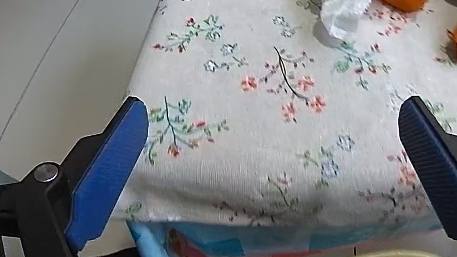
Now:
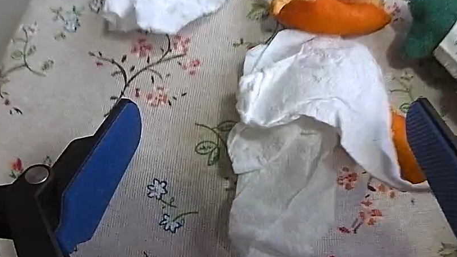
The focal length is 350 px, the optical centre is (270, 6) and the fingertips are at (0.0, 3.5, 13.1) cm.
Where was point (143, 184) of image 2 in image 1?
[270, 19]
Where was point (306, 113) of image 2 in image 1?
out of view
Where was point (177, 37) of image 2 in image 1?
out of view
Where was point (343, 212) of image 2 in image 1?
[379, 26]
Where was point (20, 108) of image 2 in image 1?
out of view
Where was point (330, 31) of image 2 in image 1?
out of view
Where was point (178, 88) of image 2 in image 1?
out of view
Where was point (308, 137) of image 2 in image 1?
out of view
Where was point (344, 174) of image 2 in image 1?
[376, 12]
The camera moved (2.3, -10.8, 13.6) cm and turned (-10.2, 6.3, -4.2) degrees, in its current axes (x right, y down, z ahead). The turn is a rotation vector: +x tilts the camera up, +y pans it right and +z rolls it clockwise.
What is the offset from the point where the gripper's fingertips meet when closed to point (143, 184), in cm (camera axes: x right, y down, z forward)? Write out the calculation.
Same point in image 1: (270, 19)
Lens distortion: too large to triangulate
Depth by eye ≈ 11.9 cm
Right of the camera ≈ -5.0 cm
Down from the camera ≈ 7.1 cm
Offset = (right, down, depth) − fingertips = (-5.0, 7.1, 11.9) − (0.0, 3.5, 13.1) = (-5.0, 3.6, -1.2) cm
Between the fingers? no
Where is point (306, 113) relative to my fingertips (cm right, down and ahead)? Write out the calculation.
Same point in image 1: out of view, so can't triangulate
Depth by eye ≈ 11.4 cm
Right of the camera = (x − centre x) × depth ÷ focal length = (306 − 270) × 11.4 ÷ 350 = 1.2 cm
Down from the camera = (y − centre y) × depth ÷ focal length = (113 − 6) × 11.4 ÷ 350 = 3.5 cm
Offset = (right, down, depth) − fingertips = (1.2, 3.5, 11.4) − (0.0, 3.5, 13.1) = (1.2, 0.0, -1.7) cm
Between the fingers? yes
